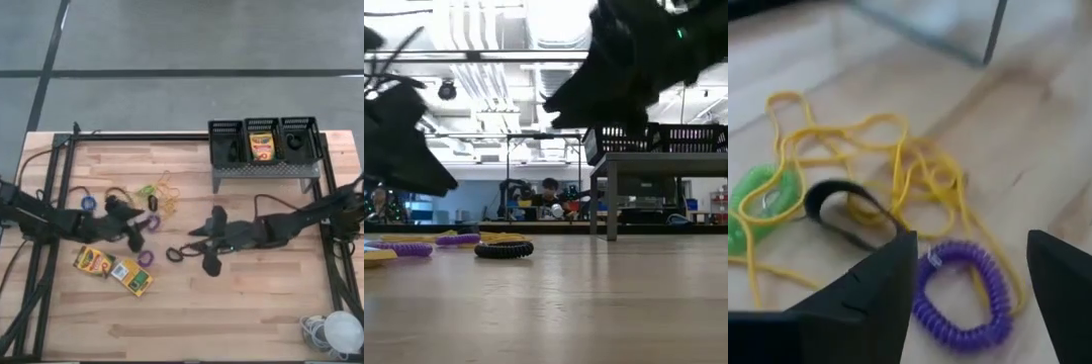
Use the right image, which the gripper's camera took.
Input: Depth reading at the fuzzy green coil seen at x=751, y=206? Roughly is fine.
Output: 169 mm
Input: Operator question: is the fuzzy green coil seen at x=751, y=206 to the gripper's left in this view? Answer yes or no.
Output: yes
